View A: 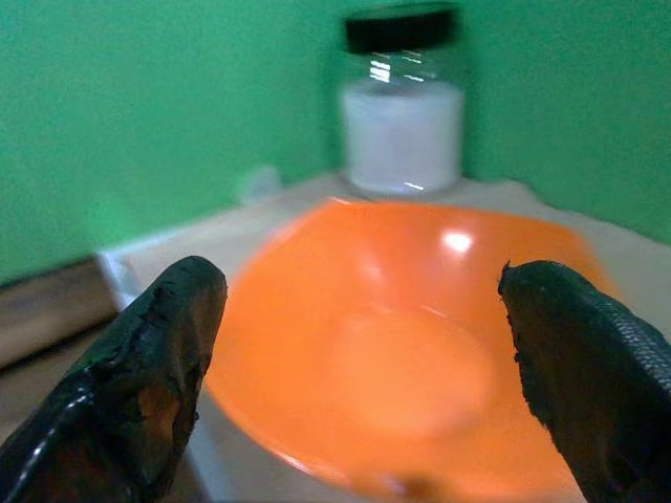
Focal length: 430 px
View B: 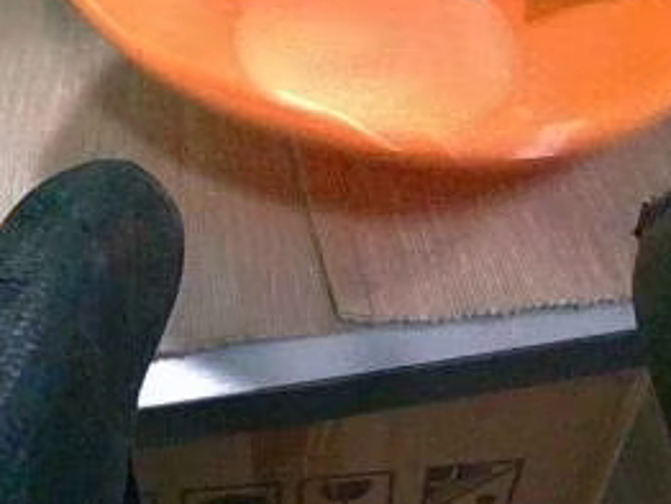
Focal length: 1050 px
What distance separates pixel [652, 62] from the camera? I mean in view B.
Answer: 26.5 cm
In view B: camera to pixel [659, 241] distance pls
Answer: 9.5 cm
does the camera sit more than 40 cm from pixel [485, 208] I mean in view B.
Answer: nope
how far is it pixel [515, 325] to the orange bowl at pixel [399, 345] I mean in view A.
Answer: 16.1 cm
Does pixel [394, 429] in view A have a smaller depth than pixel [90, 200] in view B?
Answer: nope
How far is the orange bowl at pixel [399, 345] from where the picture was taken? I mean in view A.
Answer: 24.9 cm
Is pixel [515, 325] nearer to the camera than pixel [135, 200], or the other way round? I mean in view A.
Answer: pixel [515, 325]
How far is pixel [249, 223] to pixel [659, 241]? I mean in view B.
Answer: 18.7 cm
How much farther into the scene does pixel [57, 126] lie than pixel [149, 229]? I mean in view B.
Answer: 20.3 cm
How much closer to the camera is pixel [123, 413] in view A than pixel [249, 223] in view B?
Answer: 21.5 cm
